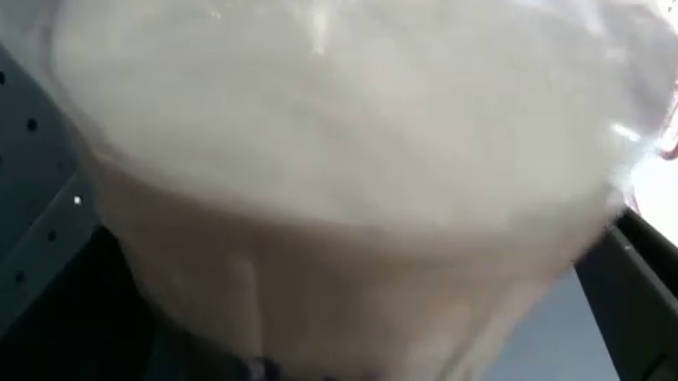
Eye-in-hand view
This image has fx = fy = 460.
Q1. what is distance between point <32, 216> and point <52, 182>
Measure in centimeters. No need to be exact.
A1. 2 cm

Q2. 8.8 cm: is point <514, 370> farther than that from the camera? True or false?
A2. true

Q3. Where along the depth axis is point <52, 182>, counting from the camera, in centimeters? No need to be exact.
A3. 23 cm

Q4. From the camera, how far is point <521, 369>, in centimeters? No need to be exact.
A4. 20 cm

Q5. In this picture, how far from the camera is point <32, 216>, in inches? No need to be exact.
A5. 8 in

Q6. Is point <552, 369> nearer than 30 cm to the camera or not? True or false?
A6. true

